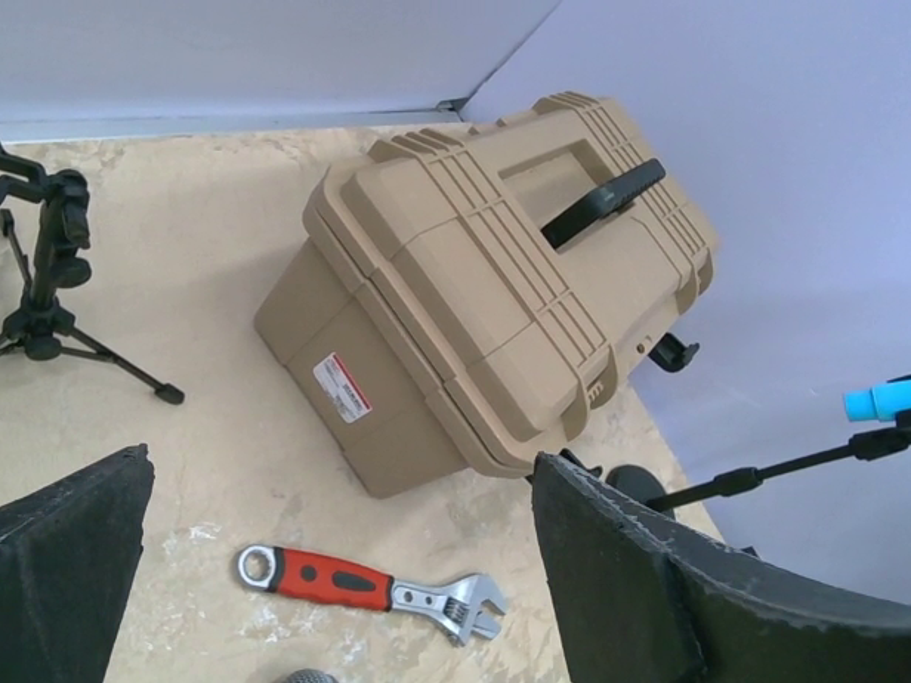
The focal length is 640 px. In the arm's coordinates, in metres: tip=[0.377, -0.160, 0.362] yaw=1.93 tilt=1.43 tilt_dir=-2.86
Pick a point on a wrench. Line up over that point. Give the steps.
Wrench: at (303, 575)
Where the gripper would land: (89, 648)
Gap right in the image ~ 0.143 m
Gap up in the image ~ 0.063 m
Image right, in the arm's axes = (cos(yaw), sin(yaw)) = (cos(1.93), sin(1.93)) = (-0.352, 0.936)
Image up, in the arm's axes = (-sin(yaw), cos(yaw)) = (-0.936, -0.352)
Move = gap right * image right + gap up * image up = 0.143 * (-0.352, 0.936) + 0.063 * (-0.936, -0.352) = (-0.109, 0.112) m
Target = tip + move = (0.377, -0.160) + (-0.109, 0.112) = (0.268, -0.048) m
Distance to move = sqrt((-0.109)**2 + 0.112**2) = 0.156 m
Lined up before moving (within 0.02 m)? 0.156 >= 0.02, so no
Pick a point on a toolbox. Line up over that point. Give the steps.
Toolbox: at (499, 269)
Where the gripper would land: (89, 648)
Gap right in the image ~ 0.178 m
Gap up in the image ~ 0.226 m
Image right, in the arm's axes = (cos(yaw), sin(yaw)) = (cos(1.93), sin(1.93)) = (-0.352, 0.936)
Image up, in the arm's axes = (-sin(yaw), cos(yaw)) = (-0.936, -0.352)
Move = gap right * image right + gap up * image up = 0.178 * (-0.352, 0.936) + 0.226 * (-0.936, -0.352) = (-0.274, 0.087) m
Target = tip + move = (0.377, -0.160) + (-0.274, 0.087) = (0.103, -0.073) m
Distance to move = sqrt((-0.274)**2 + 0.087**2) = 0.287 m
Lined up before moving (within 0.02 m)? 0.287 >= 0.02, so no
